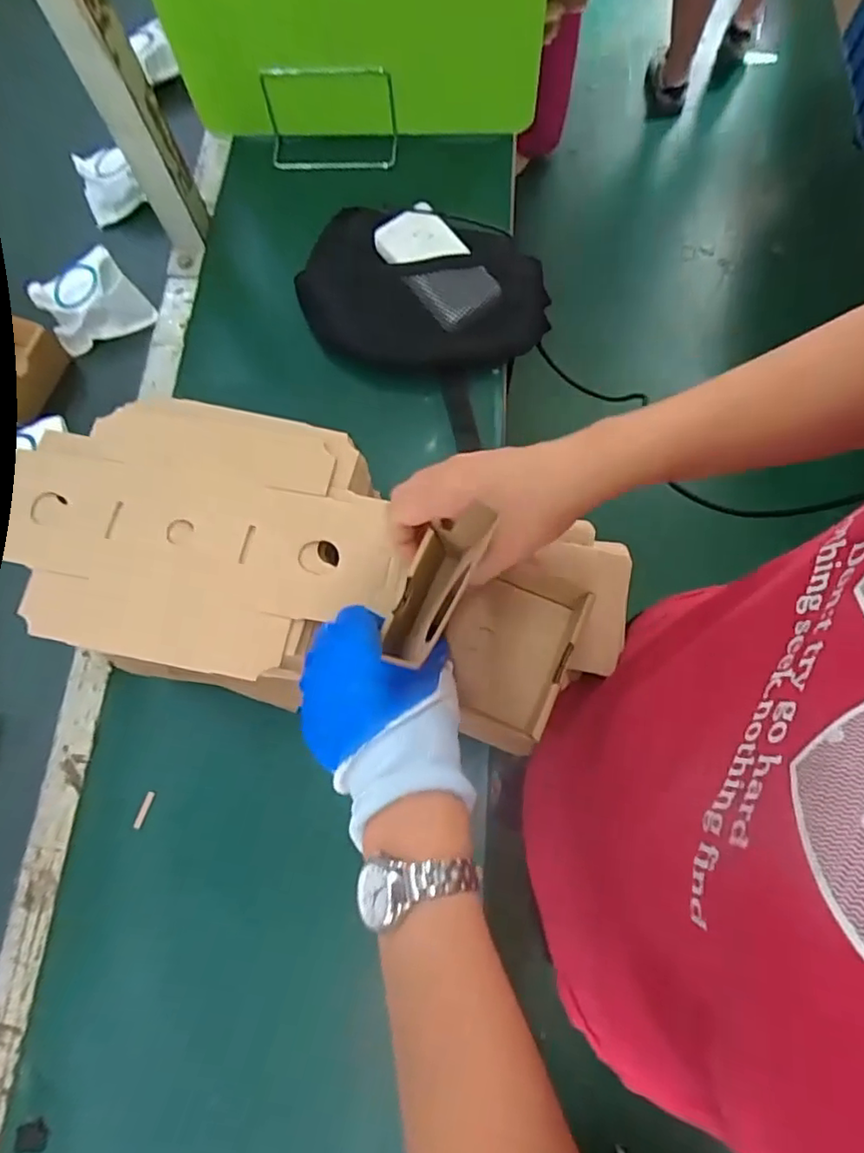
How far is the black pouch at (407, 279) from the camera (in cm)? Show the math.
Edge pixels: (295, 292), (547, 292)
Physical size ≈ 27.2 cm
Size in pixels = 547 − 295 = 252 px
Focal length ≈ 590 px
Distance from the camera = focal length × physical size ÷ size in pixels = 590 × 27.2 ÷ 252 = 63.7 cm
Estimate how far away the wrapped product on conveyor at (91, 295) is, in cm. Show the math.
Edge pixels: (54, 334), (138, 288)
Physical size ≈ 10.6 cm
Size in pixels = √((138 − 54)² + (334 − 288)²) = 96 px
Distance from the camera = focal length × physical size ÷ size in pixels = 590 × 10.6 ÷ 96 = 65.1 cm
